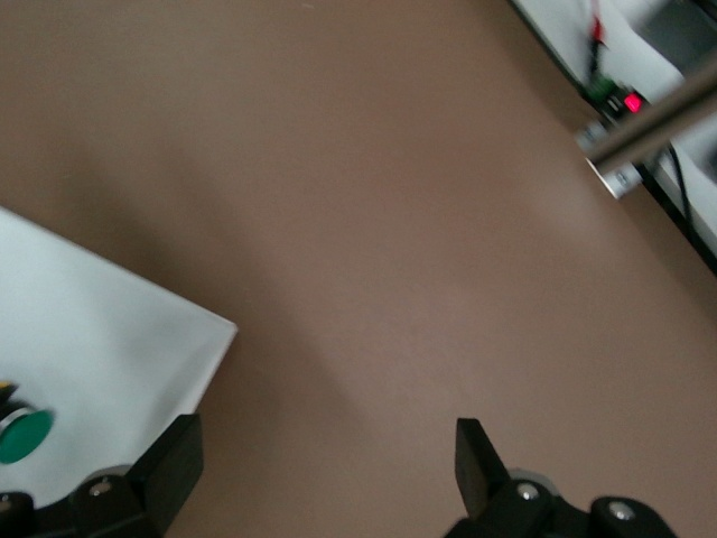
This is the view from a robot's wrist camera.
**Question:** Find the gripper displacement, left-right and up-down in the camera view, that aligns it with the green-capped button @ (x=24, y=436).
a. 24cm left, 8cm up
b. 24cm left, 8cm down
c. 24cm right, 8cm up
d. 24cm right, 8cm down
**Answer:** b

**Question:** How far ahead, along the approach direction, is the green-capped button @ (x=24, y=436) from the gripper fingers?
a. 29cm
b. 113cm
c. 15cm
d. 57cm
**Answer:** c

